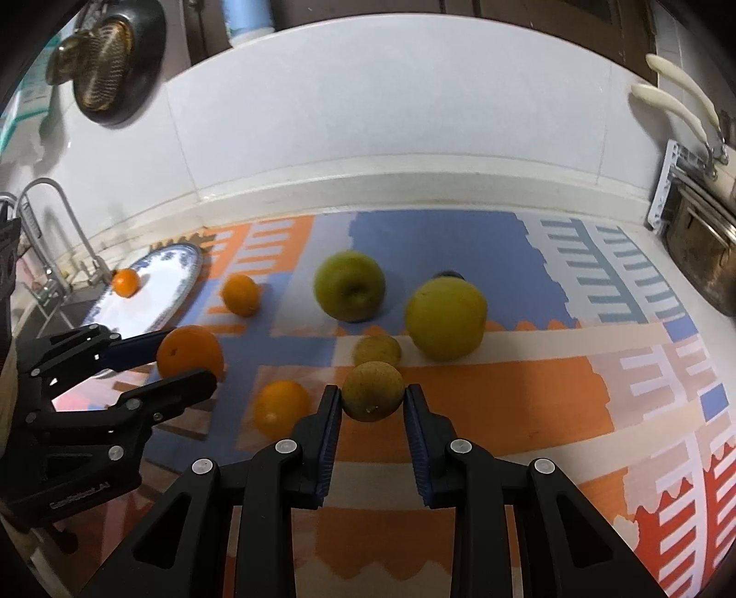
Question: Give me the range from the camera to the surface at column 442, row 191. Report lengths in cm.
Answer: 31.2 cm

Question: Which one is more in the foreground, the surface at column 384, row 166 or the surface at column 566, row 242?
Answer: The surface at column 566, row 242

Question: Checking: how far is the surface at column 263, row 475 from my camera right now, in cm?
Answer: 6.3 cm

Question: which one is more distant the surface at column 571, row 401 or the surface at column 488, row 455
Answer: The surface at column 571, row 401

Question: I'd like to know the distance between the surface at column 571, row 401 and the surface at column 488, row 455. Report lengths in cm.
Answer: 11.3 cm

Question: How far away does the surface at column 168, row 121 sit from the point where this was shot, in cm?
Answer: 24.1 cm

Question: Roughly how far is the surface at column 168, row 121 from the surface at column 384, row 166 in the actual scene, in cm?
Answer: 31.3 cm

